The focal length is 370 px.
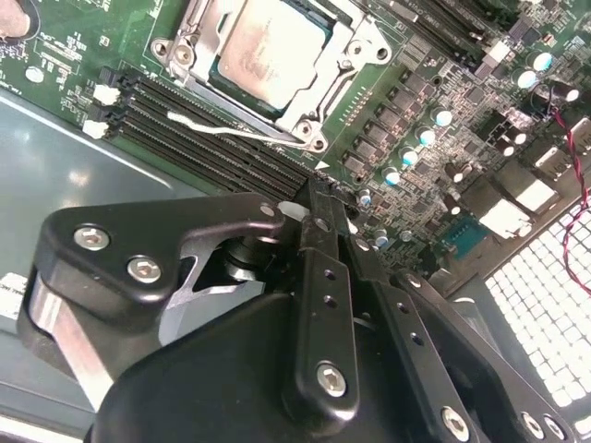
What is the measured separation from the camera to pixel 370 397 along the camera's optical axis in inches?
2.77

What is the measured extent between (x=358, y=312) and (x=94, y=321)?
64 mm

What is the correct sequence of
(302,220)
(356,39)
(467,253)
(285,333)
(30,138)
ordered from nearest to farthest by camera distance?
(285,333)
(302,220)
(356,39)
(30,138)
(467,253)

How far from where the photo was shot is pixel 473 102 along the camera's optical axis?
19.0cm

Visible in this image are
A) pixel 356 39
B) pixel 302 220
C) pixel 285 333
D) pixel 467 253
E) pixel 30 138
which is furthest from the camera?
pixel 467 253

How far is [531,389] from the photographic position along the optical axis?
0.087m

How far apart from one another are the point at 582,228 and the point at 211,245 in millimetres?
176

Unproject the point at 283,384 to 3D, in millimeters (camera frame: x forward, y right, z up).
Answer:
(64, -2, -29)

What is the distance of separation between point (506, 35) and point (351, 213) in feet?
0.370

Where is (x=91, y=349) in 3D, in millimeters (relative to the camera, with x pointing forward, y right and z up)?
(63, -35, -23)

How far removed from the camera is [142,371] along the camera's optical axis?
57 mm

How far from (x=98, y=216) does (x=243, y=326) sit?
1.48 inches

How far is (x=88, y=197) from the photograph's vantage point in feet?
0.691

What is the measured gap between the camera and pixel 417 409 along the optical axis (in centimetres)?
6.5

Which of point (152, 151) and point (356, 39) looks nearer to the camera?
point (356, 39)

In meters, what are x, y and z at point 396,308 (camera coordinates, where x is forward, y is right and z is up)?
(0.090, 0.025, -0.022)

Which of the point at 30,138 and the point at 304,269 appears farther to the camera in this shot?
the point at 30,138

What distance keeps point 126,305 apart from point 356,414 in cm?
4.5

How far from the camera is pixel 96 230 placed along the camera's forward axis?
0.237ft

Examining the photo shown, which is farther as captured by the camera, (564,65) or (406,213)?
(406,213)

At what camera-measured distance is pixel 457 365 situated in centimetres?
9.4

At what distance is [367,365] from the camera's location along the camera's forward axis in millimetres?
78

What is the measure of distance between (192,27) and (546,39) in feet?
0.550
